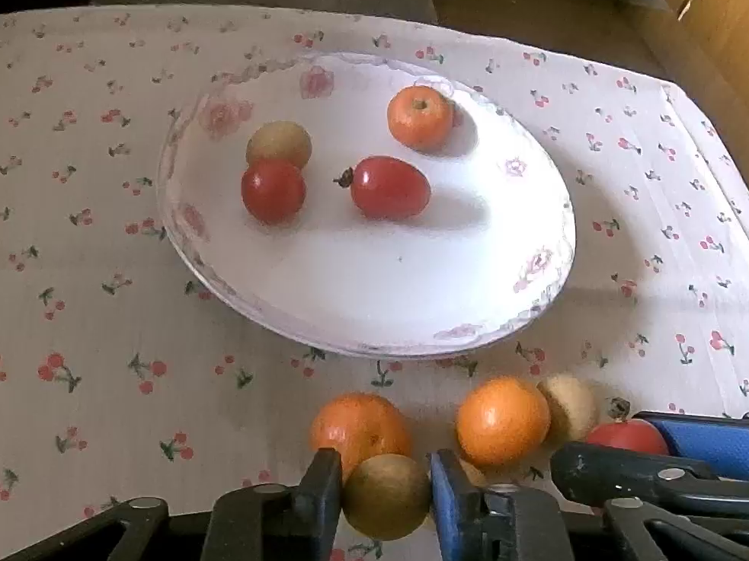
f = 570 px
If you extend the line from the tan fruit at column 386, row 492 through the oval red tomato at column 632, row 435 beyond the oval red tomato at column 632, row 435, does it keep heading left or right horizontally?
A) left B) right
B) right
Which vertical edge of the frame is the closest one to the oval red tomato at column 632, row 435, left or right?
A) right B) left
A) right
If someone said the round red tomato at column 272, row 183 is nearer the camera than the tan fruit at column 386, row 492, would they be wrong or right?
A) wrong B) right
A) wrong
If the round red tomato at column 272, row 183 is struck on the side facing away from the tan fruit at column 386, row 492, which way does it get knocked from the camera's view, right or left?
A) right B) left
A) right
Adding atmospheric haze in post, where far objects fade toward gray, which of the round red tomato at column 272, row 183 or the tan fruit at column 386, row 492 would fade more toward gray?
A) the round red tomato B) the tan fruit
A) the round red tomato
